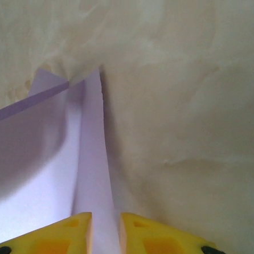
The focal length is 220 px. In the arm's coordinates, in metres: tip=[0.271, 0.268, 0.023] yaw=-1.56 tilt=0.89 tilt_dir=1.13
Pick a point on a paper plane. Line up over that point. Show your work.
Paper plane: pixel (25, 154)
Spot straight below the gripper: (128, 214)
Offset right in the image: about -0.042 m
Offset up in the image: about 0.025 m
Image right, in the arm's axes = (cos(yaw), sin(yaw)) = (cos(-1.56), sin(-1.56)) = (0.011, -1.000)
Image up, in the arm's axes = (-sin(yaw), cos(yaw)) = (1.000, 0.011)
Move = offset right * image right + offset up * image up = -0.042 * (0.011, -1.000) + 0.025 * (1.000, 0.011) = (0.025, 0.042) m
New position = tip + move = (0.271, 0.268) + (0.025, 0.042) = (0.296, 0.310) m
Distance to move = sqrt(0.025^2 + 0.042^2) = 0.049 m
Lined up to begin with (within 0.02 m)? 0.049 >= 0.02, so no
